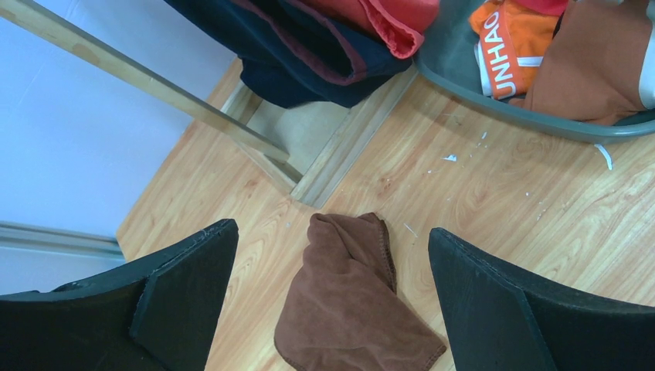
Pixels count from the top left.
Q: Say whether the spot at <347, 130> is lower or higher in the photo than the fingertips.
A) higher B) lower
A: A) higher
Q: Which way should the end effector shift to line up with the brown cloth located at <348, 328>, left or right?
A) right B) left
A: A) right
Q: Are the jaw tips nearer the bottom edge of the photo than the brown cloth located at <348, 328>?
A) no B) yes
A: A) no
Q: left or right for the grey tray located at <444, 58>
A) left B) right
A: B) right
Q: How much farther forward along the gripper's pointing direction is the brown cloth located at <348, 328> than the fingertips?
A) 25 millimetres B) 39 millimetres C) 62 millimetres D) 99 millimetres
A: A) 25 millimetres
